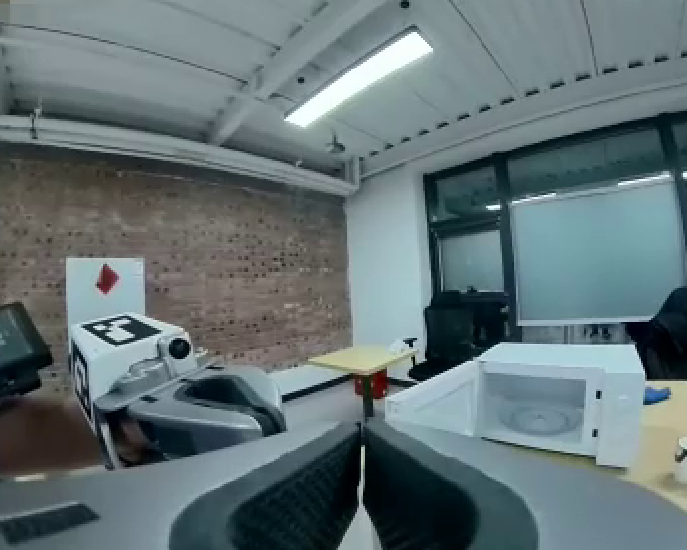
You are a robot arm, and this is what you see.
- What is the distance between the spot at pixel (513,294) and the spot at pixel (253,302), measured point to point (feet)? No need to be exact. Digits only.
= 9
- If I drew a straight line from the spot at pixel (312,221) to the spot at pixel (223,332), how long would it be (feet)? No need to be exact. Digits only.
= 6
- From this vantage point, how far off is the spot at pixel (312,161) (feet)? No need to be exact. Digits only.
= 12
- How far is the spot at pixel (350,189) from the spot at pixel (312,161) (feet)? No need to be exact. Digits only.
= 2
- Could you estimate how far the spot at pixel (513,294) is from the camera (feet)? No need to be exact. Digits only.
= 9
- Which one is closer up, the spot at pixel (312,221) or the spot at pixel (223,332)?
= spot at pixel (223,332)
